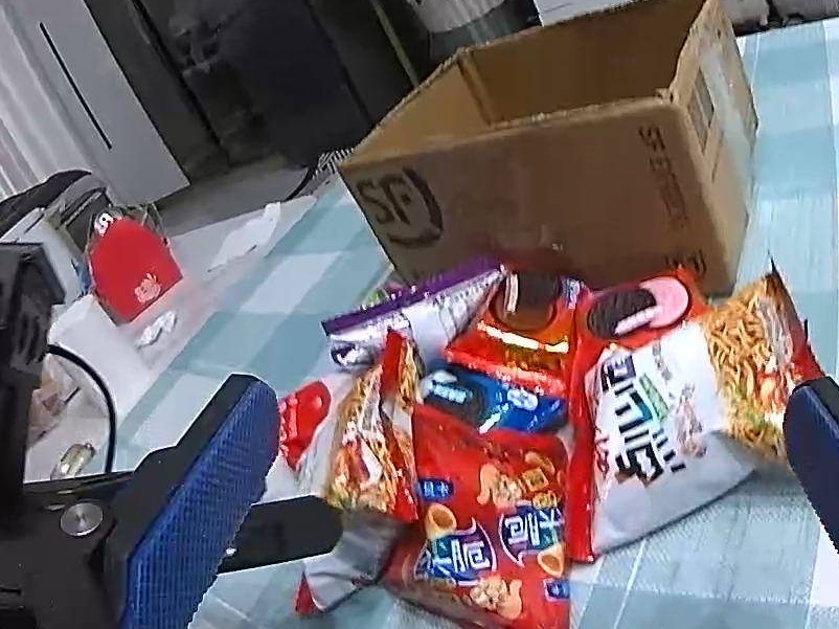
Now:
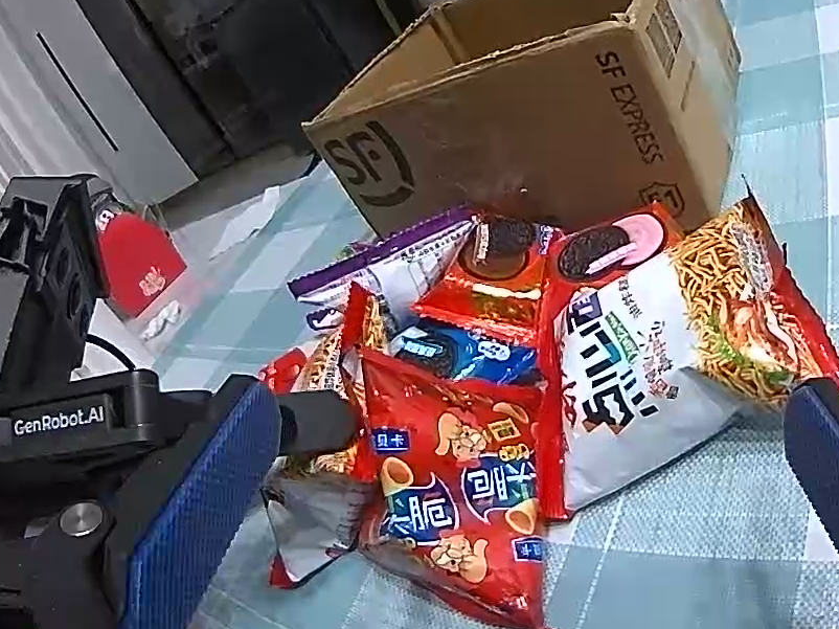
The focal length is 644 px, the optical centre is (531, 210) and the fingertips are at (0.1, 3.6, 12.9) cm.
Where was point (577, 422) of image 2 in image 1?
[610, 474]
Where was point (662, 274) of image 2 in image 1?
[692, 342]
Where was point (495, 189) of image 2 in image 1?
[523, 242]
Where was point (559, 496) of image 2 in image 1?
[586, 540]
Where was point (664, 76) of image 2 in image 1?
[700, 151]
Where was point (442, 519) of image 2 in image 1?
[481, 561]
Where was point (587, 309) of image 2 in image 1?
[621, 370]
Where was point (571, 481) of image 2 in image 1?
[600, 527]
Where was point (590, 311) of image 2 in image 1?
[624, 372]
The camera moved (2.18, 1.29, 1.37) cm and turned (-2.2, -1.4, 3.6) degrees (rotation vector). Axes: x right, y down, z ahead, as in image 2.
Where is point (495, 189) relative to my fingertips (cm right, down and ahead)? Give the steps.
Match in image 1: (523, 242)
Lens distortion: small
With the camera's turn undone = (523, 242) rotated by (2.2, 1.4, -3.6) degrees = (540, 217)
Parallax in x = 540 - 495 = 45 px
Pixels from centre = 540 - 531 = 9 px
Depth = (focal length * move right - pixels from centre * move ahead) / parallax = (644 * 2.18 - 9 * 1.37) / 45 = (1403.92 - 12.33) / 45 = 1391.59 / 45 = 30.9 cm
Right of the camera = (x - centre x) * depth / focal length = (495 - 531) * 30.9 / 644 = -1.7 cm
Down from the camera = (y - centre y) * depth / focal length = (189 - 210) * 30.9 / 644 = -1.0 cm
From the fingertips = (right, down, depth) - fingertips = (-1.7, -1.0, 30.9) - (0.1, 3.6, 12.9) = (-1.8, -4.6, 18.0) cm
Would the fingertips close on that exact spot? no
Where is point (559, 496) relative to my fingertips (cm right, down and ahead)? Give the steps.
Match in image 1: (586, 540)
Lens distortion: too large to triangulate
Depth ≈ 18.6 cm
Right of the camera ≈ 0.9 cm
Down from the camera ≈ 8.9 cm
From the fingertips = (right, down, depth) - fingertips = (0.9, 8.9, 18.6) - (0.1, 3.6, 12.9) = (0.8, 5.3, 5.7) cm
Would the fingertips close on that exact spot? no
